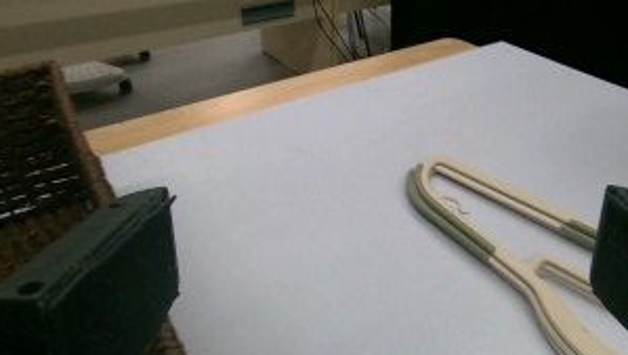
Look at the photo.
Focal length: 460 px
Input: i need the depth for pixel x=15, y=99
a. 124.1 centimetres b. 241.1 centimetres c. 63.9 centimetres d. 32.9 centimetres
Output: d. 32.9 centimetres
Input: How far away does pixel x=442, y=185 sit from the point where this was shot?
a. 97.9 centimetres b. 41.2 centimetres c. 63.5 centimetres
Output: b. 41.2 centimetres
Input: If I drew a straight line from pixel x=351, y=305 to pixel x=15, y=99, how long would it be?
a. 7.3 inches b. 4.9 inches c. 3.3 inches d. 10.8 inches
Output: d. 10.8 inches
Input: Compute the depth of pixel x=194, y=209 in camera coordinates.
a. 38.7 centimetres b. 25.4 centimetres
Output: a. 38.7 centimetres
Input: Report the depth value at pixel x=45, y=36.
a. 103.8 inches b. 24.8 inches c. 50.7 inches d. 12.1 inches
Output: c. 50.7 inches
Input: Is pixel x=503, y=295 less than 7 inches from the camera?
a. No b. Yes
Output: a. No
